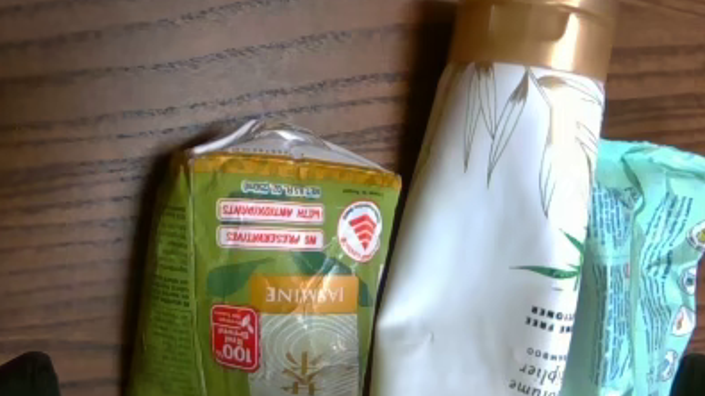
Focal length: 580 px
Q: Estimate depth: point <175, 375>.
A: ~0.143m
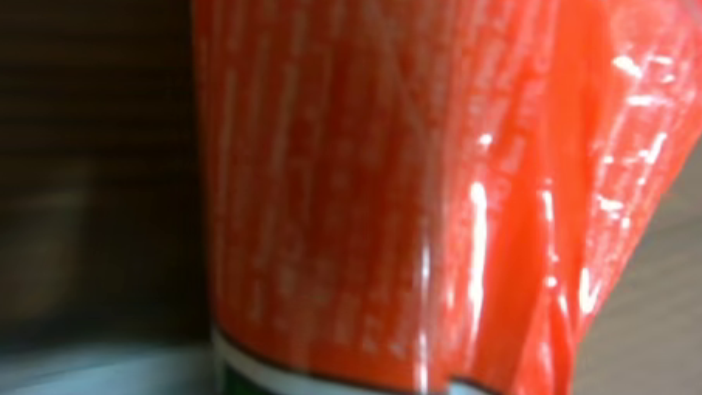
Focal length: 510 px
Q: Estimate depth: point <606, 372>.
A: ~0.174m
